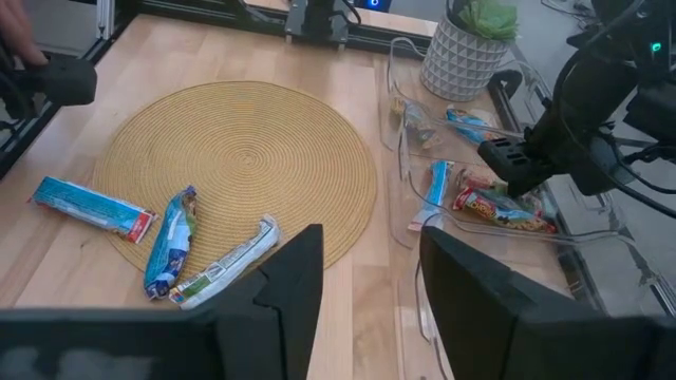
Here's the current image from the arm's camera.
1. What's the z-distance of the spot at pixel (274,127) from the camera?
Approximately 21 in
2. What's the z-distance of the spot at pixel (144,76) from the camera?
Approximately 22 in
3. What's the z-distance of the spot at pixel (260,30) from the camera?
Approximately 27 in
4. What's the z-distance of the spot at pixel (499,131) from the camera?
Approximately 21 in
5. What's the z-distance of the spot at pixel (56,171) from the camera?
Approximately 17 in
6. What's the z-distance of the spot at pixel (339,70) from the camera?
Approximately 26 in
